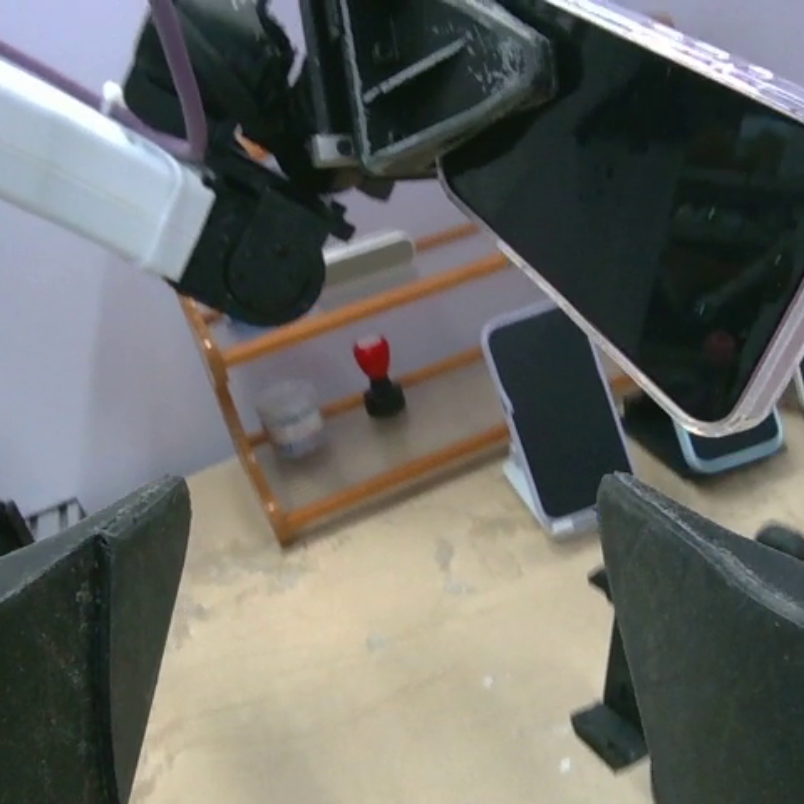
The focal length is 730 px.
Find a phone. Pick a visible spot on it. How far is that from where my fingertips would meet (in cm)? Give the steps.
Where the fingertips would meet: at (392, 488), depth ≈ 15.0 cm
Phone: at (675, 193), depth ≈ 16.4 cm
Forward = object depth - fingertip depth = 16.4 - 15.0 = 1.4 cm
Right of the fingertips ≈ 6.4 cm
Down from the fingertips ≈ -6.5 cm
Straight-line distance = √(forward² + right² + down²) = √(1.4² + 6.4² + (-6.5)²) = 9.2 cm
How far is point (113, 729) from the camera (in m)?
0.109
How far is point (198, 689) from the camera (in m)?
0.483
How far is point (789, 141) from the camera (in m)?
0.136
